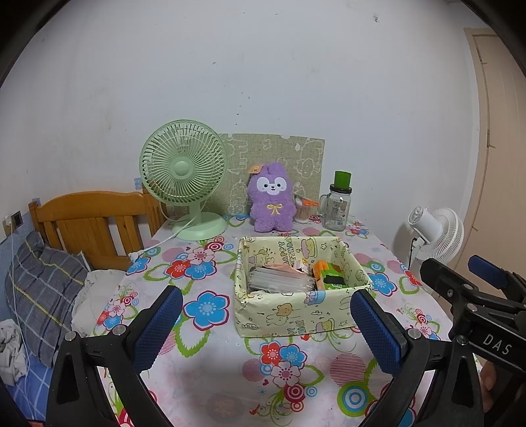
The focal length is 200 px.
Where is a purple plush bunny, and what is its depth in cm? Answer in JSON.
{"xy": [273, 211], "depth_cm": 57.9}
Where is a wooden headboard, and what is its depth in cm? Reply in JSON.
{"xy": [97, 205], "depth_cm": 59.5}
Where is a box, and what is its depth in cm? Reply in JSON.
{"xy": [295, 313], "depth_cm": 24.6}
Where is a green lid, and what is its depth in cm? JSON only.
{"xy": [342, 178], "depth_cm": 56.2}
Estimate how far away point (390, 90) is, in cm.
53.6
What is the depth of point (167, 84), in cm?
48.2
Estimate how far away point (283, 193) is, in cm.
59.4
